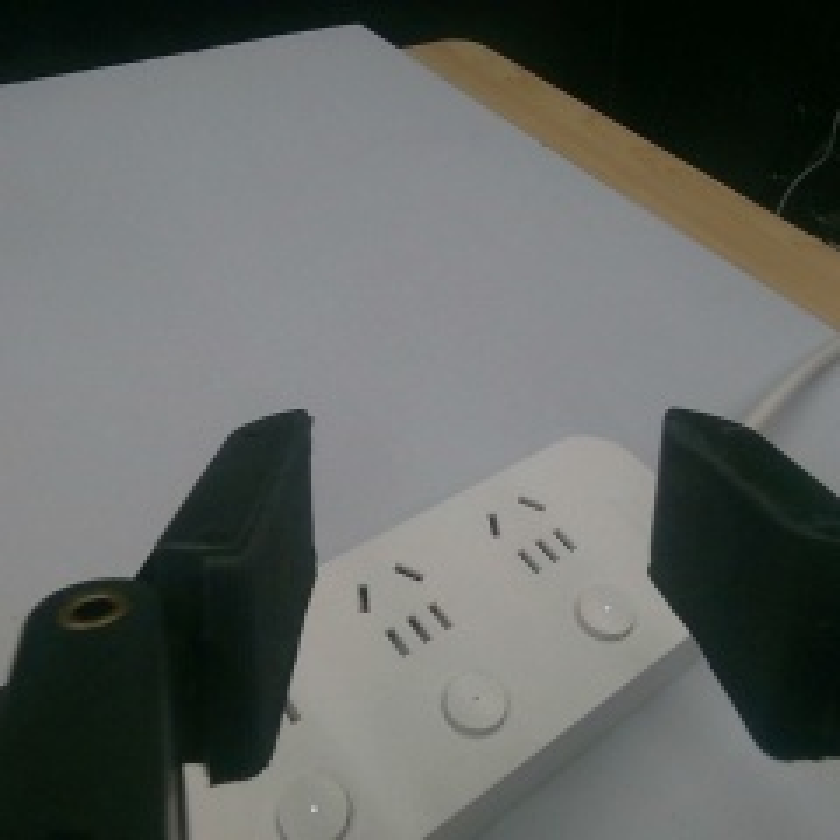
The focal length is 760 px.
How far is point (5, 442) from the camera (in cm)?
25.6
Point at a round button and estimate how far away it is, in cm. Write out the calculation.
Location: (316, 796)
Endpoints: (278, 806), (348, 806)
Size in the image = 348 - 278 = 70 px
Real size ~ 1.4 cm
Depth = focal length * real size / size in the image = 760 * 1.4 / 70 = 15.2 cm
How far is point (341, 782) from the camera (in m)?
0.159
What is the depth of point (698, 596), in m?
0.090
